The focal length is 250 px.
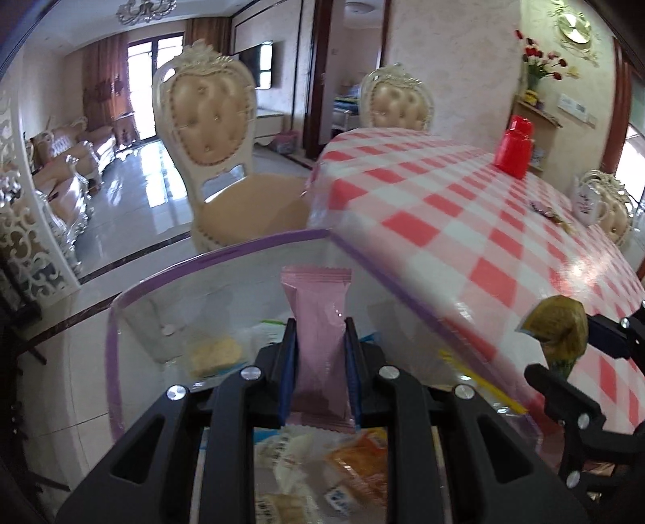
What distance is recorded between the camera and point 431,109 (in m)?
1.247

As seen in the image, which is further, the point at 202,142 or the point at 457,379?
the point at 202,142

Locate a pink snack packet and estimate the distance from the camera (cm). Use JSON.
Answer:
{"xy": [319, 343], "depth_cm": 10.7}

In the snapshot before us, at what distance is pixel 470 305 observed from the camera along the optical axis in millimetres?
187

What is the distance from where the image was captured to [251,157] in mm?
1046

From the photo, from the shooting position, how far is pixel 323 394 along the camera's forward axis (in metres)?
0.097

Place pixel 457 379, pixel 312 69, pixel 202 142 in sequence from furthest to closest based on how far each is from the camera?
1. pixel 312 69
2. pixel 202 142
3. pixel 457 379

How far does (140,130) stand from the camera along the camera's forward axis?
300.4cm

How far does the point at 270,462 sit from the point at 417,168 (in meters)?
0.523

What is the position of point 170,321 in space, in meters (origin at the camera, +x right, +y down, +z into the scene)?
(-0.163, 0.060, 0.228)

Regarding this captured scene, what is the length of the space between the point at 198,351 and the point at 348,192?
0.272 m

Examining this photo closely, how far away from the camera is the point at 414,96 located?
1178 millimetres

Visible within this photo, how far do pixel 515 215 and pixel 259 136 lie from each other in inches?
117.61

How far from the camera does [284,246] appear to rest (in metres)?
0.264

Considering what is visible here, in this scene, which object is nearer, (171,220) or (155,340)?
(155,340)

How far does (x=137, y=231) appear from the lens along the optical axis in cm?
150.8

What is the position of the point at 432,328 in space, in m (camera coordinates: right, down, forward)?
(0.095, 0.054, 0.193)

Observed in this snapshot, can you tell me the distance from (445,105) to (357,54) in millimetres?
1917
